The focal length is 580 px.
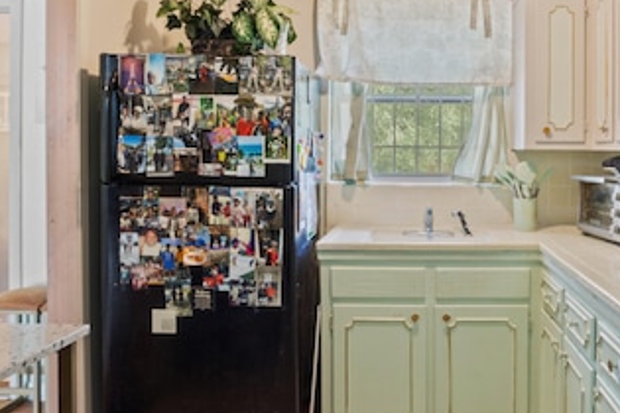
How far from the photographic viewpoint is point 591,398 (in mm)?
1636

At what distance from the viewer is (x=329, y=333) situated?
2.53 metres

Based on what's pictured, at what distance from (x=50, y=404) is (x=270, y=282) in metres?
0.88

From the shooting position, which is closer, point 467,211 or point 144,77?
point 144,77

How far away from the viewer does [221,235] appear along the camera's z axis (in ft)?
7.73

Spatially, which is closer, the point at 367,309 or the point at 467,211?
the point at 367,309

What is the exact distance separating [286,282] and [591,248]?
122 cm

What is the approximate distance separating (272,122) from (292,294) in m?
0.67

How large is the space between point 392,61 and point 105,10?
51.8 inches

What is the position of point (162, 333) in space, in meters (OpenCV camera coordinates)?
(-0.54, 0.48, 2.45)

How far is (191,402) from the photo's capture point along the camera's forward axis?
248 cm

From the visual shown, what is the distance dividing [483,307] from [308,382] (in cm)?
83

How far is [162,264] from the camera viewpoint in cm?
242

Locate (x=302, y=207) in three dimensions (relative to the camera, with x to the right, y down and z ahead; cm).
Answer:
(-2, 0, 246)

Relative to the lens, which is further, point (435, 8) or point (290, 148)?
point (435, 8)

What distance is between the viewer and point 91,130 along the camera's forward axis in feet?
8.43

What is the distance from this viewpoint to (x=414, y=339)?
2.46 m

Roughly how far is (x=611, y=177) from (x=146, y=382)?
2.07 metres

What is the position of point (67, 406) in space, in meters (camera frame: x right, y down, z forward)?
(-0.46, 0.39, 1.32)

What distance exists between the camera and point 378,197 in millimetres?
3070

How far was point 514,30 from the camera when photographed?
278 cm
